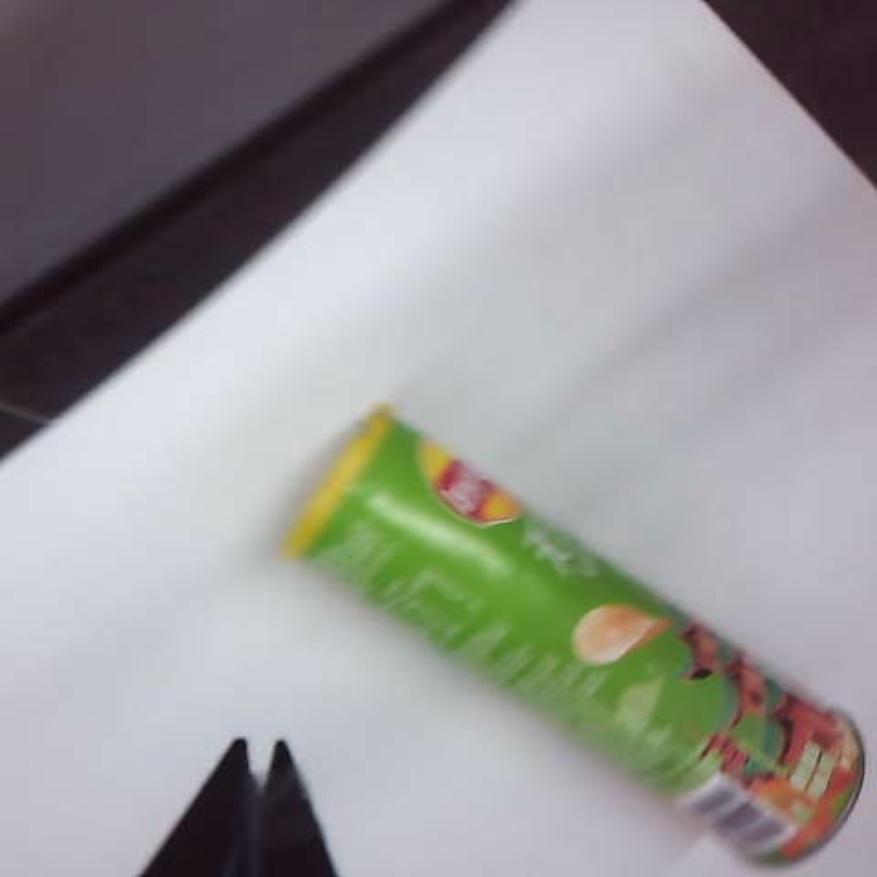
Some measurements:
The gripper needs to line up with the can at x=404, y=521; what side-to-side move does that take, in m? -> 0.030m right
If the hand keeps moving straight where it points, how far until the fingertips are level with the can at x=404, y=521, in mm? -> 160mm
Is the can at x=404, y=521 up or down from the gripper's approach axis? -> down
